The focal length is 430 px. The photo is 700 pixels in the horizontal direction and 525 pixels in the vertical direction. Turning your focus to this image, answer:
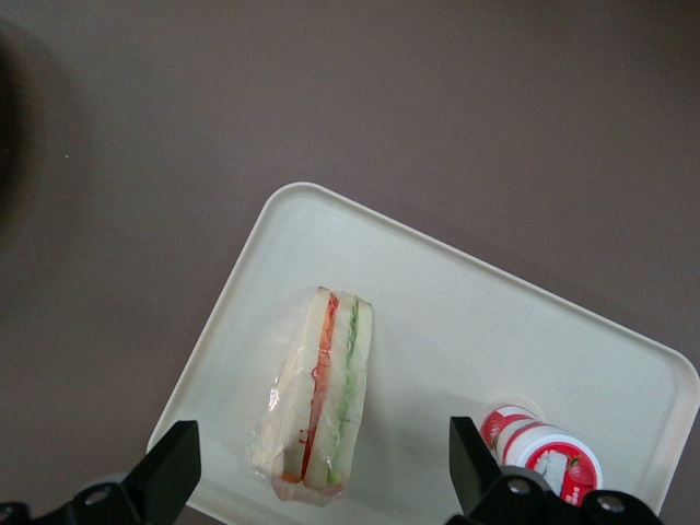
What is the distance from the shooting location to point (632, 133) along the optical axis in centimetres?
35.2

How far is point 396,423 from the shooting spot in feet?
1.073

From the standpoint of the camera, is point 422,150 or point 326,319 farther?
point 422,150

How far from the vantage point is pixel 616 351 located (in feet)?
1.096

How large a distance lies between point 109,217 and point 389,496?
1.024ft

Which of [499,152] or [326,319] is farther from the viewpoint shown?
[499,152]

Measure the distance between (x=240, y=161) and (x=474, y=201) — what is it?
0.194 m

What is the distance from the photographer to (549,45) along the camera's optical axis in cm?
35.8

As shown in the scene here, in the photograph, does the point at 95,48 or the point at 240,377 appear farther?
the point at 95,48

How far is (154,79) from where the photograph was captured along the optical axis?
351mm

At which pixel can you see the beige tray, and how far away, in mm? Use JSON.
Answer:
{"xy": [438, 317], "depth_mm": 335}

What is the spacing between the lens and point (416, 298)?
336 mm

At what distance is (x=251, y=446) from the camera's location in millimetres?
325

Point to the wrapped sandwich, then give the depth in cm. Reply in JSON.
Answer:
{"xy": [318, 399], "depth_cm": 24.6}

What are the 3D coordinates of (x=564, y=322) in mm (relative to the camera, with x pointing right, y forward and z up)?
(169, 336, -43)

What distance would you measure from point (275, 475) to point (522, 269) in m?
0.239

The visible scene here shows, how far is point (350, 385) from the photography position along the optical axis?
0.864 ft

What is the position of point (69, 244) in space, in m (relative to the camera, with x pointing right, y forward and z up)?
(-0.229, 0.340, 0.019)

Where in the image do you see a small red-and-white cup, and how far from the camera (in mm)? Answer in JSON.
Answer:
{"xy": [541, 451], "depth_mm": 234}

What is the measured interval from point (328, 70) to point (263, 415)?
284mm
